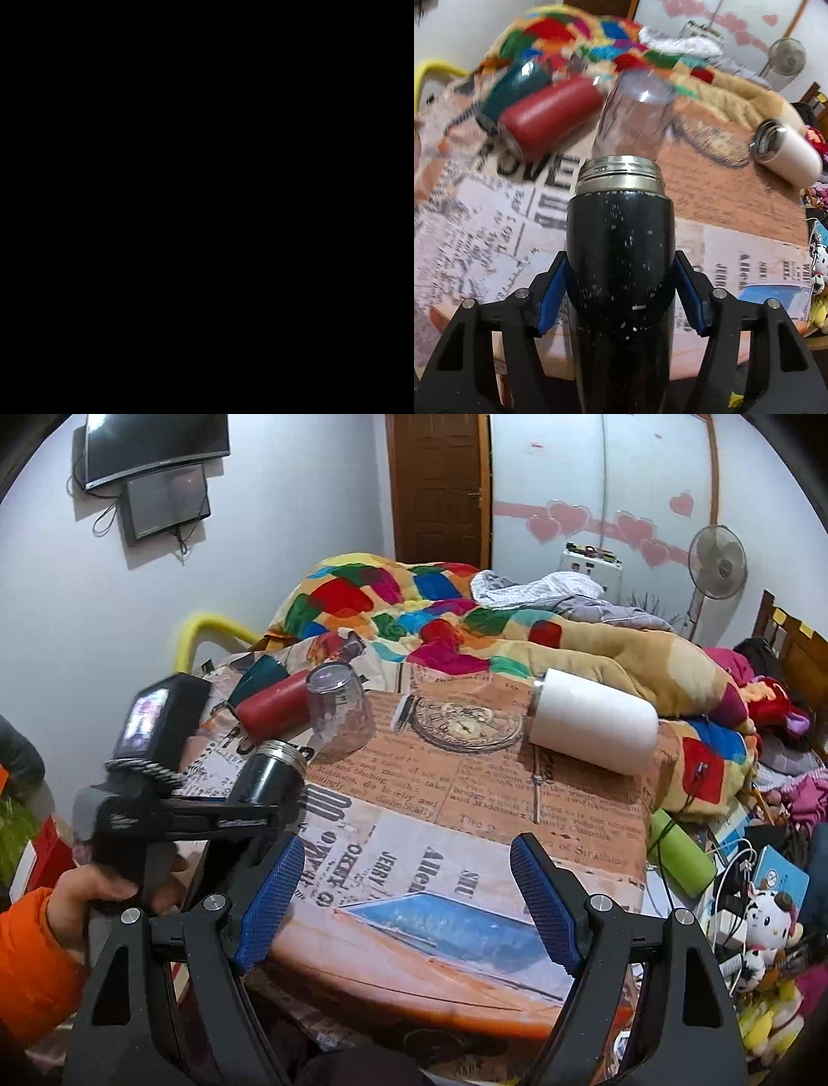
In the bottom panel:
Prompt: How far back from the lens is the red cylindrical cup at x=274, y=709?
Response: Around 365 millimeters

Prompt: Tell me the distance between the dark teal cup at x=259, y=678 and the counter at x=466, y=807.
Response: Around 311 millimeters

Prompt: Pixel x=320, y=855 — depth?
Response: Around 274 millimeters

Prompt: Guess how far the dark teal cup at x=259, y=678 is from the lens.
Response: Around 392 millimeters

